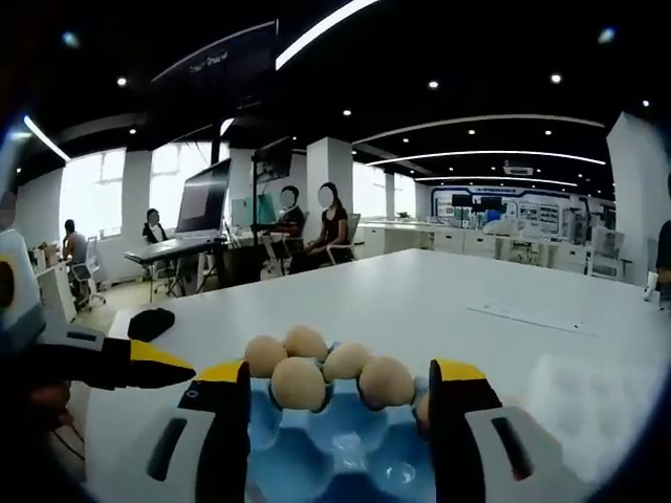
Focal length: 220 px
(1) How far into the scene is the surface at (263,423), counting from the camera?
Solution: Approximately 0.12 m.
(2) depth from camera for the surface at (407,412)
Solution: Approximately 0.12 m.
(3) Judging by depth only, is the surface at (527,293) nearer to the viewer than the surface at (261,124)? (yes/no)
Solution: Yes.
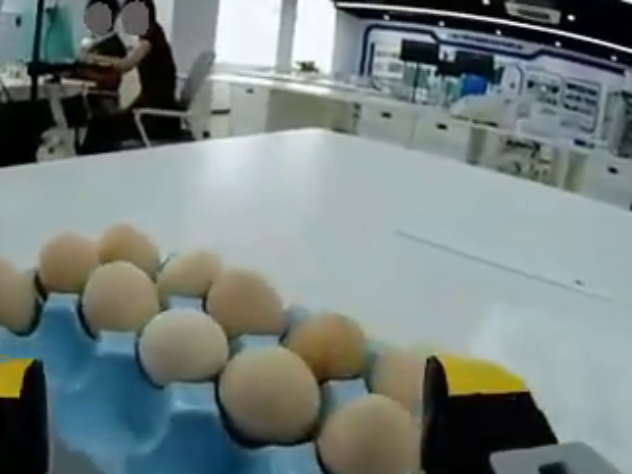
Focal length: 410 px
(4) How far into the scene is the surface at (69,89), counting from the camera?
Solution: Approximately 1.75 m.
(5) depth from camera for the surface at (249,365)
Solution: Approximately 0.16 m.
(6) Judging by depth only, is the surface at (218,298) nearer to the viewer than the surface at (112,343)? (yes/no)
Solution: No.
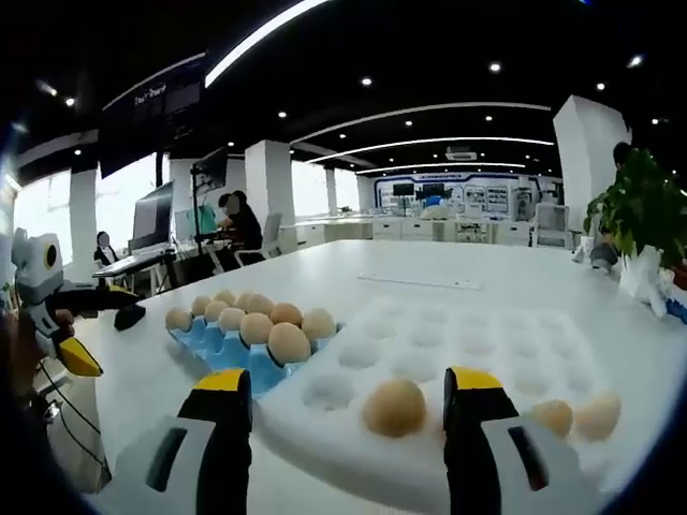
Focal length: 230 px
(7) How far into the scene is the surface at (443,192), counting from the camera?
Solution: Approximately 5.25 m.
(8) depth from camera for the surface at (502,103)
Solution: Approximately 2.30 m.
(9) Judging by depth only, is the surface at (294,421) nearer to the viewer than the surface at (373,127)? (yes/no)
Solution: Yes.
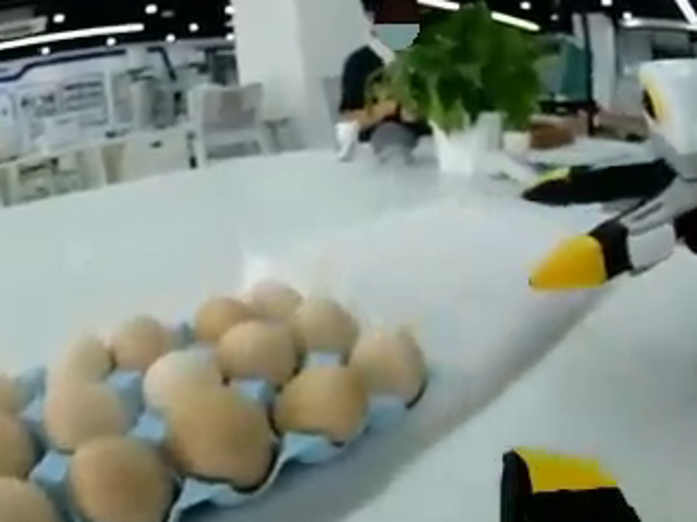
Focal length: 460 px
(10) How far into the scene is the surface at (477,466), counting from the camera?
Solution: Approximately 0.22 m.
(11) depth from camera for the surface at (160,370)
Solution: Approximately 0.20 m.
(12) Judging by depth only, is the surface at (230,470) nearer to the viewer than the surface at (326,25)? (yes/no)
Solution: Yes.
